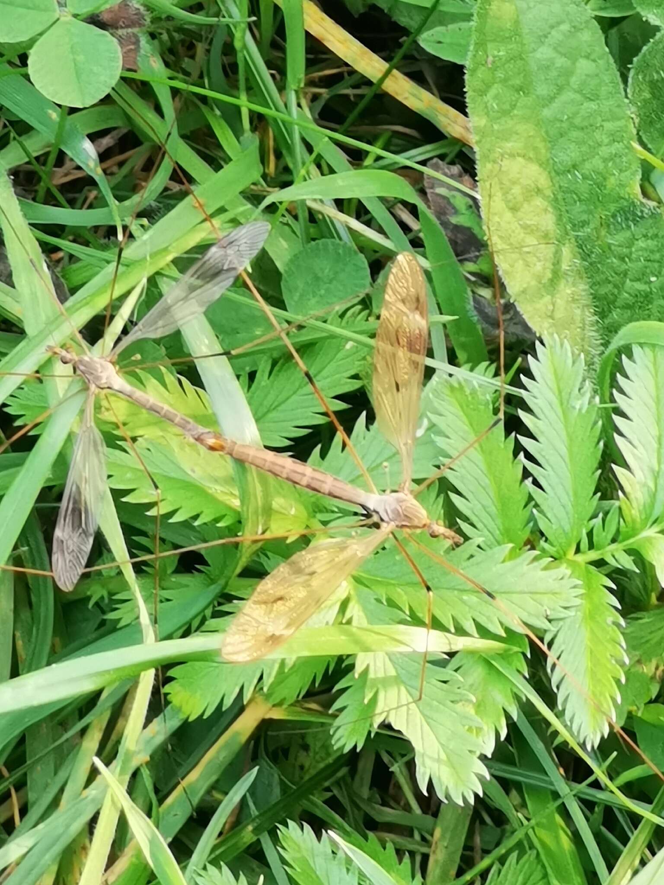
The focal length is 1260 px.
Operator: What's the depth of the crane fly at <391, 510> in this frame? Answer in cm. Just the number.
Robot: 11.0
Operator: Report the depth value at the serrated green leaf at <468, 603>. Answer in cm. Just the number.
Robot: 10.5
Operator: Let me know the depth of point <586, 143>. Answer in cm. Just the number.
Robot: 11.5
